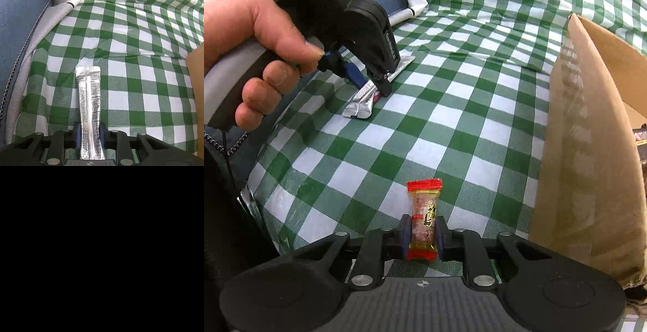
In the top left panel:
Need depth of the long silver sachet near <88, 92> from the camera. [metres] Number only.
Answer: 0.164
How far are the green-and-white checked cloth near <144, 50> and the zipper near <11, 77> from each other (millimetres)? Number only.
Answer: 258
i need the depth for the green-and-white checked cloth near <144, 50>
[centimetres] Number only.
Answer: 25.5
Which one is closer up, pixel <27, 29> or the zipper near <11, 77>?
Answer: zipper near <11, 77>
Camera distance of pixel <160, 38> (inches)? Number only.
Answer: 11.2
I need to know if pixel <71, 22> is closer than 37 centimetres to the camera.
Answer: yes
